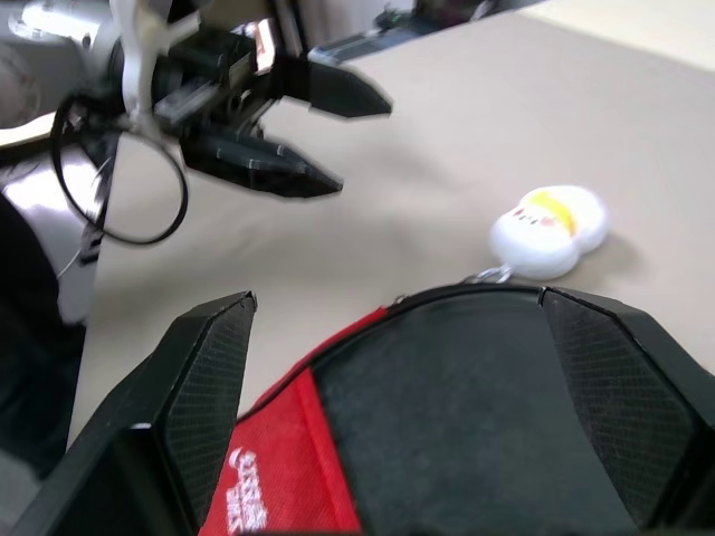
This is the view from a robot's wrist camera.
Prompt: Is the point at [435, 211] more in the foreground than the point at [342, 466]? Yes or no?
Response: No.

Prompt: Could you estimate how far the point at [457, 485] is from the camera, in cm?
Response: ~18.7 cm.

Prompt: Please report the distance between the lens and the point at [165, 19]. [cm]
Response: ~20.7 cm.

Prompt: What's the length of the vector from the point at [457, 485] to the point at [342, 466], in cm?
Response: ~5.1 cm.

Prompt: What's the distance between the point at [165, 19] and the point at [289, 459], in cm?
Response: ~21.1 cm.

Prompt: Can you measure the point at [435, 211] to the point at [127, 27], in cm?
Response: ~22.0 cm.

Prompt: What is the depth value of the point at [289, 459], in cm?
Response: ~19.0 cm.

